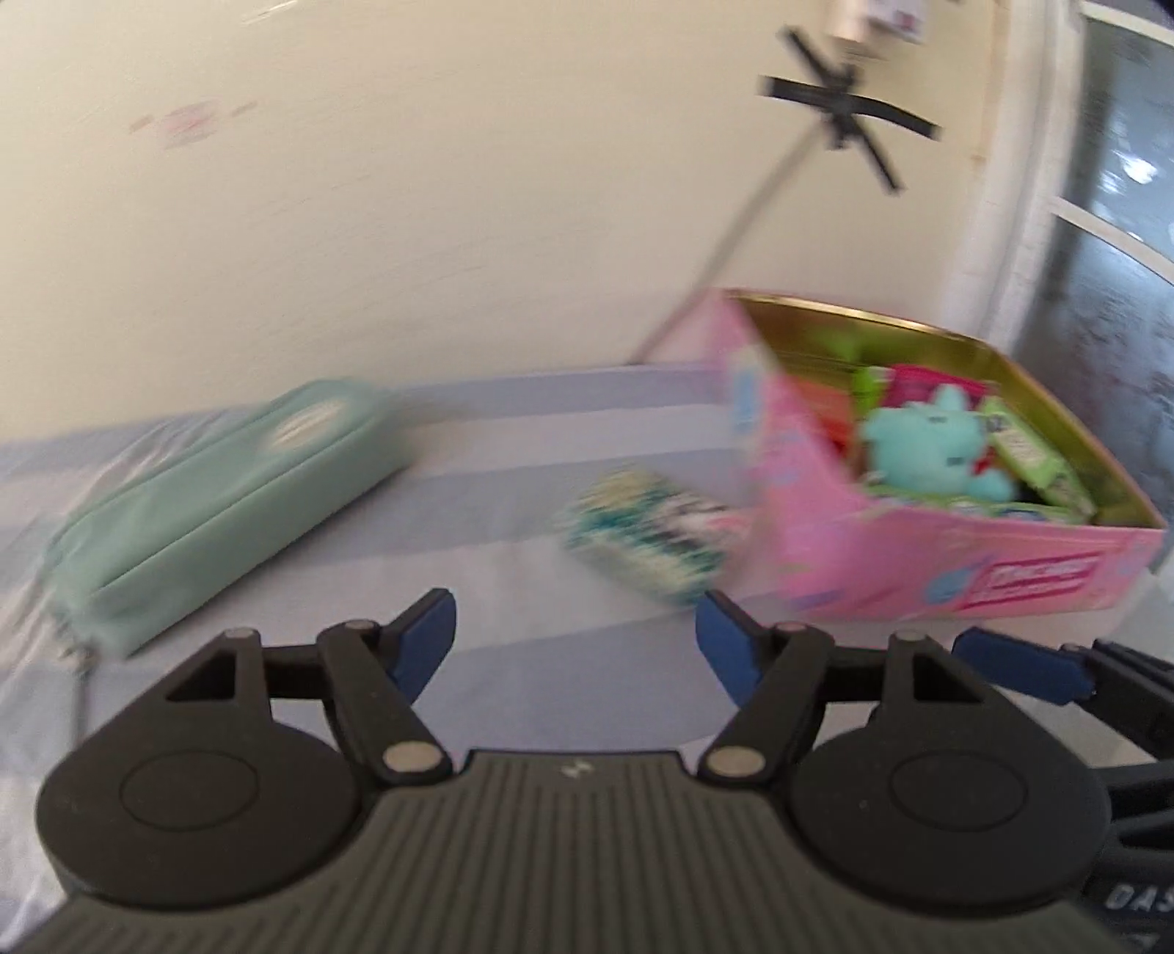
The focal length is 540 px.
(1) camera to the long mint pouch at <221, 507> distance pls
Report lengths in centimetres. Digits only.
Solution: 20.7
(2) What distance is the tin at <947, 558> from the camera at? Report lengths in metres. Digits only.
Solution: 0.215
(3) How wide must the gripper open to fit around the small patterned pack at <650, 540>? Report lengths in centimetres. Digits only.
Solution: 7.6
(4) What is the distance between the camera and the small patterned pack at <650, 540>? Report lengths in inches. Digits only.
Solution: 9.6
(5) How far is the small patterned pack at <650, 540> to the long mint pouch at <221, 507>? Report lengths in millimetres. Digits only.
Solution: 199
